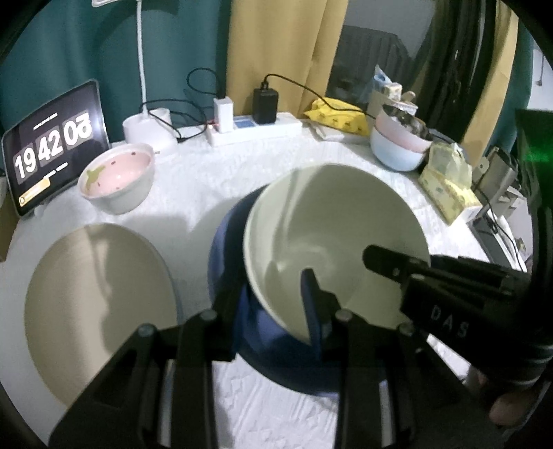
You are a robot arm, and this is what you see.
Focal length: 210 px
Need the camera-distance difference: the steel bowl near x=406, y=121 minus the blue plate near x=224, y=241. Report lengths in millimeters. Tell me briefly.
My estimate is 203 millimeters.
Where along the depth axis is the point at x=218, y=240, counting from the camera, in millimeters? Tell me briefly.
It's roughly 131 millimeters from the lens.
Say how far the point at x=153, y=267 is from the blue plate near x=224, y=241. Report lengths in millimeters. Tell me briefly.
About 91 millimeters apart.
distance camera the point at x=101, y=240
Report lengths in millimeters. Tell me briefly.
The point at x=101, y=240 sits about 171 millimeters away.
For my depth test, please say which of the point at x=180, y=306 and the point at x=204, y=201 is the farther object. Tell me briefly.
Farther: the point at x=204, y=201
i need the depth for the point at x=277, y=242
Report lengths in millimeters. Tell me briefly.
Estimated at 160 millimeters.
Please give distance of the point at x=180, y=306 from the steel bowl near x=406, y=121. Report lengths in millimeters. Tell me briefly.
Just about 480 millimeters.
